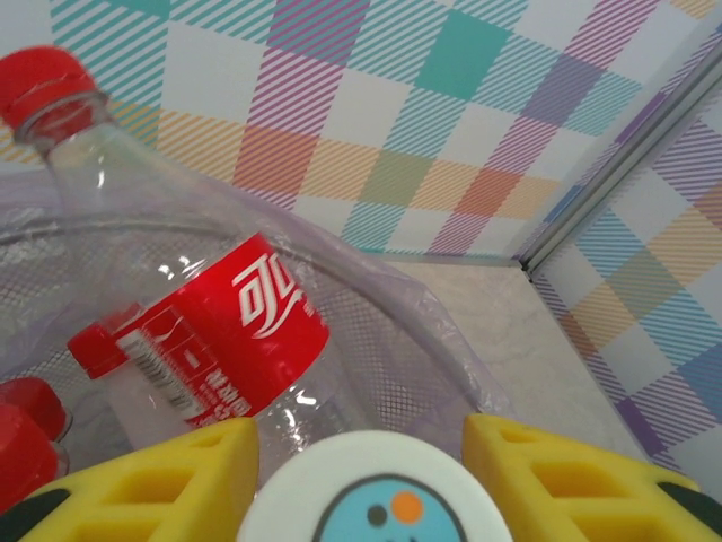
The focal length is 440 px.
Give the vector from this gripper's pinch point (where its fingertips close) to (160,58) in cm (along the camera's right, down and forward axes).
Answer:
(-18.0, -23.3, 31.3)

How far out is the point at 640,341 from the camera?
27.80 inches

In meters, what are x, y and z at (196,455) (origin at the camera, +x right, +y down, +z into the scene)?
(-0.026, 0.030, 0.073)

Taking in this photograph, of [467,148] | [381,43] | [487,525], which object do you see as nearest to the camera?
[487,525]

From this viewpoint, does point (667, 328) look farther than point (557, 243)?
No

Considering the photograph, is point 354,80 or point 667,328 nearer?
point 354,80

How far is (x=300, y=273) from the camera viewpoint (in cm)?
20.0

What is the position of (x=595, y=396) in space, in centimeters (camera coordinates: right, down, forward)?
(36.4, 18.8, 66.5)

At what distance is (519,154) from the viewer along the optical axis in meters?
0.652

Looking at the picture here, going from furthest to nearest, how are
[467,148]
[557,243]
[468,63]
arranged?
[557,243], [467,148], [468,63]

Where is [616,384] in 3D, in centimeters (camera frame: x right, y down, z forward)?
(43.9, 18.8, 73.6)

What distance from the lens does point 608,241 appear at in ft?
2.478

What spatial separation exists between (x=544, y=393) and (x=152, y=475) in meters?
0.648

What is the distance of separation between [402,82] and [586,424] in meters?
0.520

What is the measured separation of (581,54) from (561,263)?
15.68 inches

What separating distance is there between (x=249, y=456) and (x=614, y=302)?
80.3 centimetres

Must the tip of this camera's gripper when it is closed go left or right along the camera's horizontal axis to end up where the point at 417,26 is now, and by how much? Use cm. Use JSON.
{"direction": "right", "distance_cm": 6.5}

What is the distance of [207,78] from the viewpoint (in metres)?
0.433

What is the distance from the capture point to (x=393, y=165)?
0.594m

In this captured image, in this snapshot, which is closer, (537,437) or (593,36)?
(537,437)

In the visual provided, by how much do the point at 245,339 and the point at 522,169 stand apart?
645 mm

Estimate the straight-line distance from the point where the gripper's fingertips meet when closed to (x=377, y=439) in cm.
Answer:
2.5

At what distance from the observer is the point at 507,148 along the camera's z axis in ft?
2.085

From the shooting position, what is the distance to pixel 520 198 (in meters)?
0.732

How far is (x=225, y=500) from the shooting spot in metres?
0.072

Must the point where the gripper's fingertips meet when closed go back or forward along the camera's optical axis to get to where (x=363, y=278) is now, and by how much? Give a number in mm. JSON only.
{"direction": "forward", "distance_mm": 109}

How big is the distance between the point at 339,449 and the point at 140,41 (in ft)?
1.443
